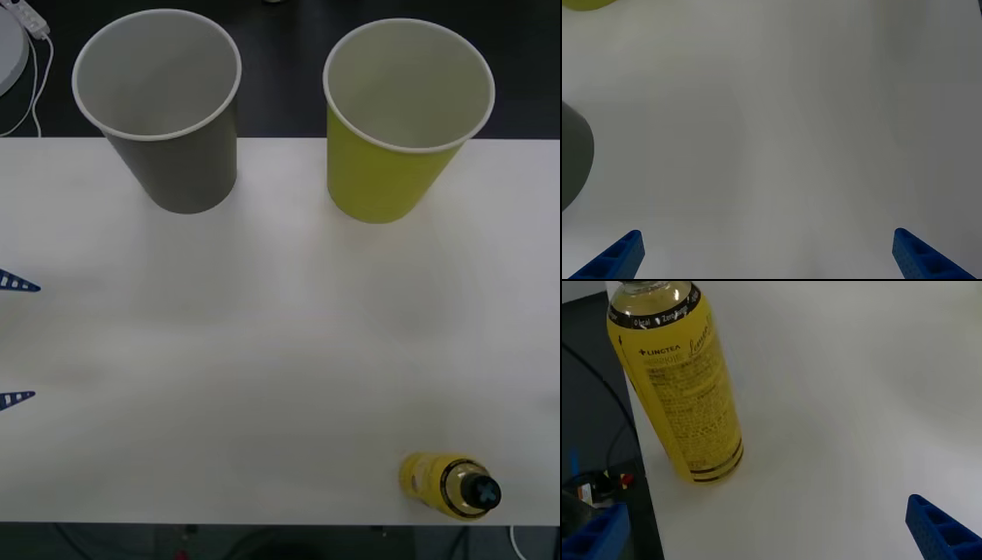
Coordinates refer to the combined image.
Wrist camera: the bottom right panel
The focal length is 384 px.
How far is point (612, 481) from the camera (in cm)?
95.2
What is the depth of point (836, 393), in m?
0.379
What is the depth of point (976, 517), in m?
0.283
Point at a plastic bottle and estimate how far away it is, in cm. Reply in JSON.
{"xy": [676, 378], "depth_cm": 22.7}
